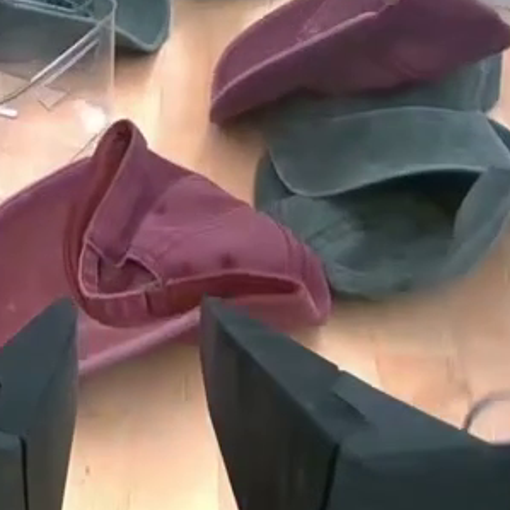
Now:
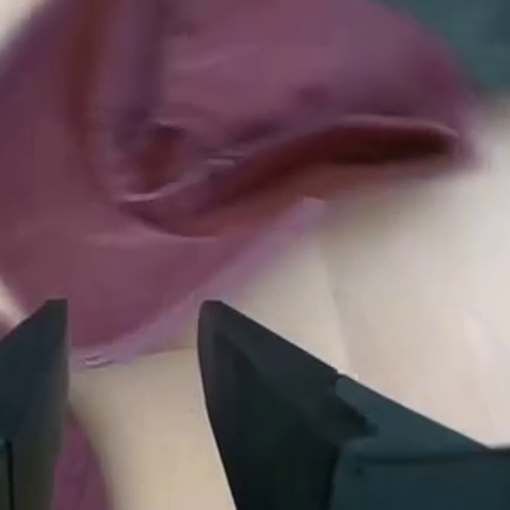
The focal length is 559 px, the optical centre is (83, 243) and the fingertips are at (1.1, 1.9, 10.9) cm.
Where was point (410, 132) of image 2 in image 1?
[281, 282]
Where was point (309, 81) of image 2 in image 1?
[226, 250]
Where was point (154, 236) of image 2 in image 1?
[95, 324]
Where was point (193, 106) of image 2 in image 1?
[151, 251]
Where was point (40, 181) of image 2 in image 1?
[37, 275]
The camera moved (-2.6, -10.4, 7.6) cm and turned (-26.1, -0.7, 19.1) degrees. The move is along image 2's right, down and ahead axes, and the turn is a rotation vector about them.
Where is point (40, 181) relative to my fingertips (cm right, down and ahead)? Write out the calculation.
In image 1: (37, 275)
Lens distortion: small
With the camera's turn undone = (37, 275) rotated by (26.1, 0.7, -19.1) degrees = (10, 27)
Shift in y = 27 − 181 = -154 px
Pixels from centre = 27 − 243 = -216 px
Depth = (focal length × move down − pixels from centre × move ahead) ÷ shift = (559 × (-10.4) − (-216) × 7.6) ÷ (-154) = (-5813.6 − (-1641.6)) ÷ (-154) = -4172 ÷ (-154) = 27.1 cm
Right of the camera = (x − centre x) × depth ÷ focal length = (40 − 83) × 27.1 ÷ 559 = -2.1 cm
Down from the camera = (y − centre y) × depth ÷ focal length = (181 − 243) × 27.1 ÷ 559 = -3.0 cm
From the fingertips = (right, down, depth) − fingertips = (-2.1, -3.0, 27.1) − (1.1, 1.9, 10.9) = (-3.2, -4.9, 16.2) cm
Would the fingertips close on that exact spot? no
